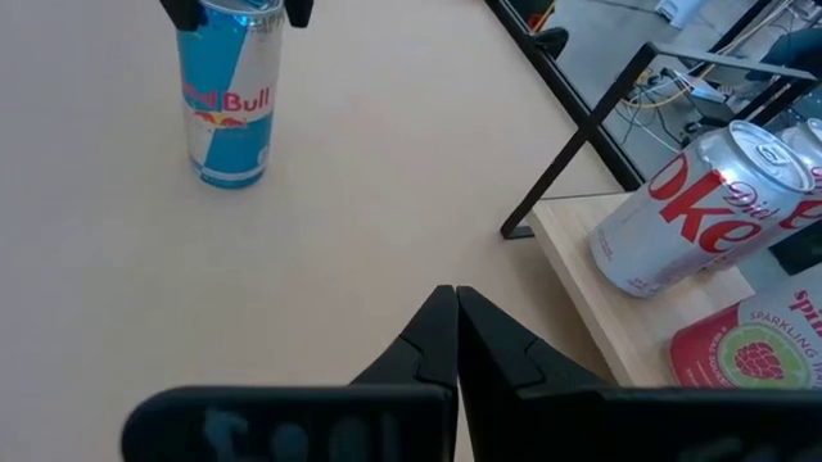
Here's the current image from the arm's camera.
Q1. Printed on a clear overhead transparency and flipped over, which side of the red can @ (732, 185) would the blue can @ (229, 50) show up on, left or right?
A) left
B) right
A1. B)

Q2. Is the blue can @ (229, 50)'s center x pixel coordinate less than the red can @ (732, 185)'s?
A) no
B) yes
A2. B)

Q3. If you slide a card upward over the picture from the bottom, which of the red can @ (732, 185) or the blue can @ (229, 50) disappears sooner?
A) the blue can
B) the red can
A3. B)

